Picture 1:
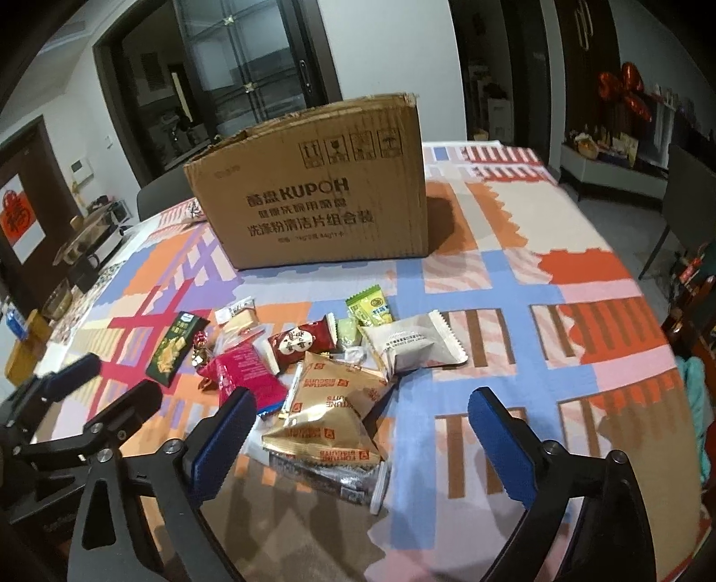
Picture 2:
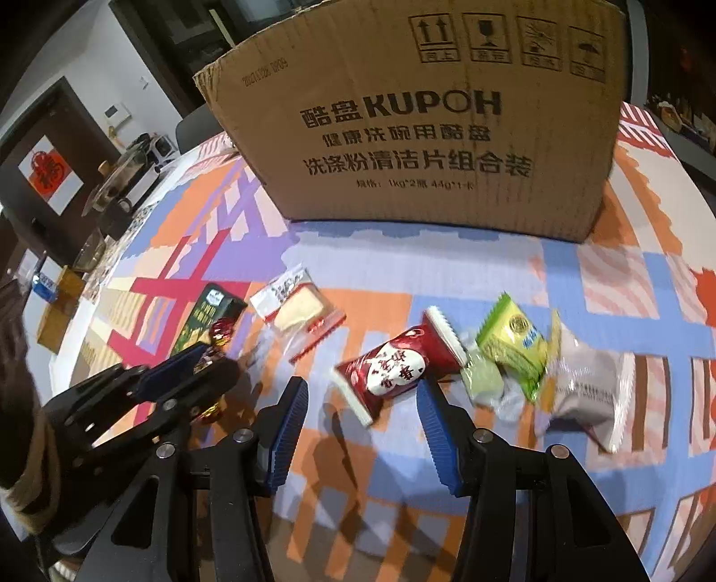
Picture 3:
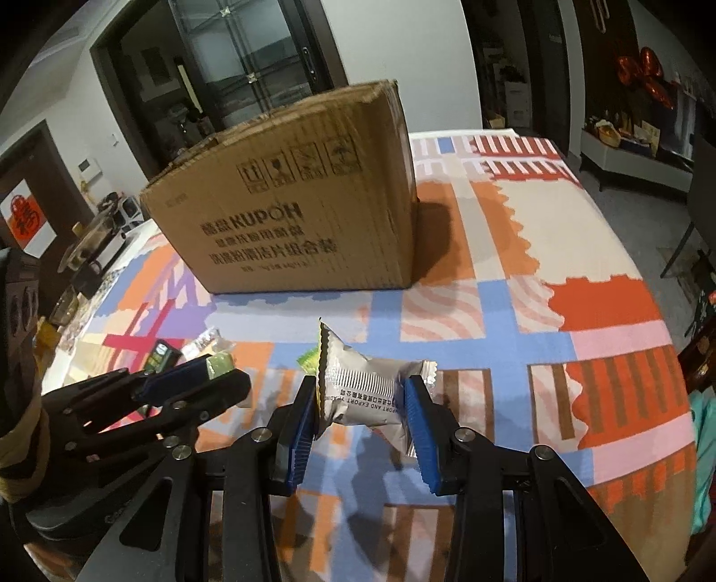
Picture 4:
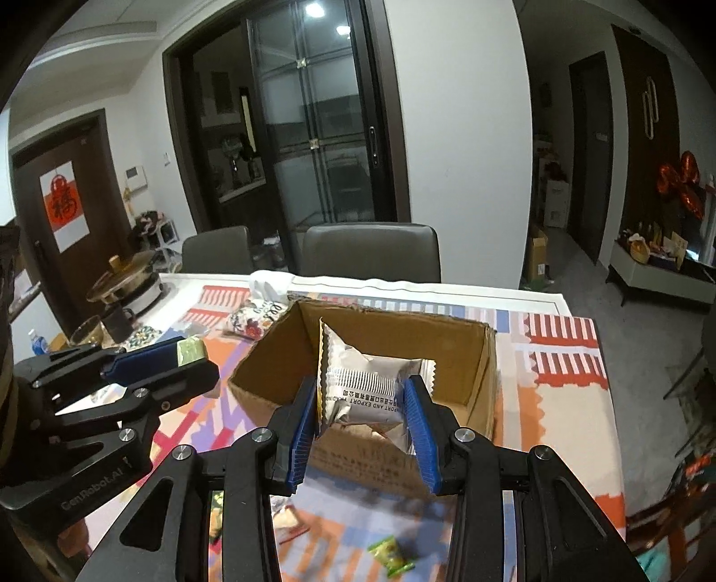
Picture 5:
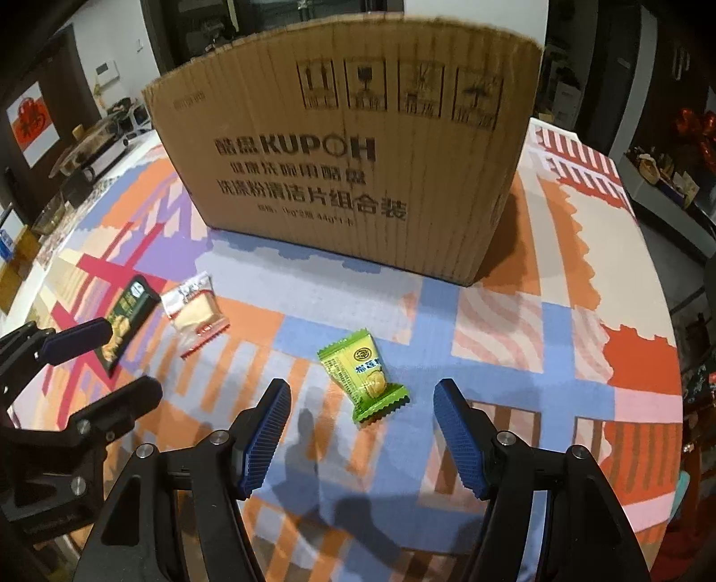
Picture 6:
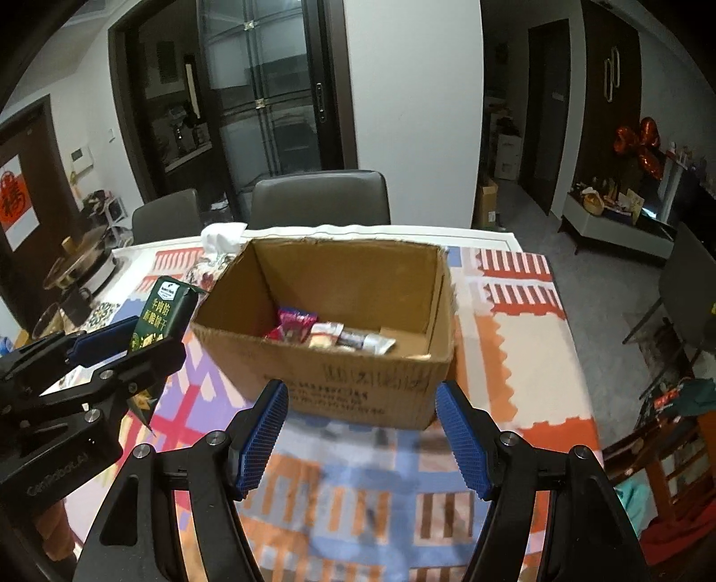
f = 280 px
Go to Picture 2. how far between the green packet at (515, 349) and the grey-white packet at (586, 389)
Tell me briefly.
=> roughly 1.5 inches
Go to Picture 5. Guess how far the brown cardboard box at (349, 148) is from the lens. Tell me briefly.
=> Close to 4.4 inches.
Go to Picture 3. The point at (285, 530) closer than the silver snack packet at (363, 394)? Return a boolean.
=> False
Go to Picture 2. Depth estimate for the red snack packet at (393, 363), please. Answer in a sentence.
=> The depth is 4.7 inches.
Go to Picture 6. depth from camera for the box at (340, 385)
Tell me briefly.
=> Roughly 9.0 inches.
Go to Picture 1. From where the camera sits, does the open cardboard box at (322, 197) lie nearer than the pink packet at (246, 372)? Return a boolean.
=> False
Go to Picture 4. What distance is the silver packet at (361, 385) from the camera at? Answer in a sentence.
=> That's 4.2 inches.
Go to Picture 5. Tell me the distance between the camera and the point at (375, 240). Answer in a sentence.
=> Its depth is about 6.5 inches.
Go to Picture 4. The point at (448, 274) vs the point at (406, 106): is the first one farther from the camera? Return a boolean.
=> True
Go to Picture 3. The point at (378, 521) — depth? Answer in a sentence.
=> I'd estimate 4.8 inches.
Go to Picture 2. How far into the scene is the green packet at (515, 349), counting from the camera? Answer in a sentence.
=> It's about 4.2 inches away.
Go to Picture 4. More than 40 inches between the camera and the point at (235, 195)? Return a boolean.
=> True
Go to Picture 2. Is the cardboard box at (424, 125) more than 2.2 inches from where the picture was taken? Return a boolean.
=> True
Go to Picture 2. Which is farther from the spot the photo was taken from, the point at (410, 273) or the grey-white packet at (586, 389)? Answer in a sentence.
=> I'd go with the point at (410, 273).
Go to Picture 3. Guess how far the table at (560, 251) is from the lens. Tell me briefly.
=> Somewhere near 8.2 inches.
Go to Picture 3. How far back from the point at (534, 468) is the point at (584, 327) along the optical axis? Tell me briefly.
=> About 3.9 inches further away.
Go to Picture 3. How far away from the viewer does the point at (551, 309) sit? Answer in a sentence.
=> The camera is 6.9 inches from the point at (551, 309).
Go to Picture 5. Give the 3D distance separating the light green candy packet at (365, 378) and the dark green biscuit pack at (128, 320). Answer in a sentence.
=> It's about 7.9 inches.
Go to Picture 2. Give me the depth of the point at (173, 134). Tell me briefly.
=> Maybe 55.1 inches.
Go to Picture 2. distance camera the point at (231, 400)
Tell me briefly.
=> Maybe 6.2 inches.
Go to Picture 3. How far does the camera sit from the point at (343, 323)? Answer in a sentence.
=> The camera is 8.6 inches from the point at (343, 323).
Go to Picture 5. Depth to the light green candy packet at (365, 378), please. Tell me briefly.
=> 5.2 inches from the camera.
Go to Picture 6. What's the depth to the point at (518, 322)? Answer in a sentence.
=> It's 15.2 inches away.
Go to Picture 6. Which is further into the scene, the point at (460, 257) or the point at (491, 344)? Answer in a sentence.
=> The point at (460, 257) sits farther back.
